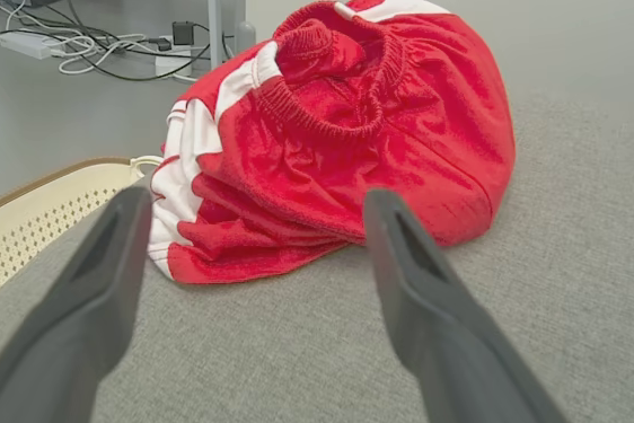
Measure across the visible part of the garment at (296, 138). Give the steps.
True size: about 19.8 cm
Edges: (163, 161), (506, 102)
Size in pixels = sqrt((506 - 163)^2 + (161 - 102)^2) = 348 px
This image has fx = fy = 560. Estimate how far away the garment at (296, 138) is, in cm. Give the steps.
Distance = focal length * true size / size in pixels = 560 * 19.8 / 348 = 31.9 cm
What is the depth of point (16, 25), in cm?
185.6
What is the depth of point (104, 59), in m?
1.586
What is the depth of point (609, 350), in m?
0.241
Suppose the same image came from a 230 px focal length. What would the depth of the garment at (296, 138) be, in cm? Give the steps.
Distance = focal length * true size / size in pixels = 230 * 19.8 / 348 = 13.1 cm
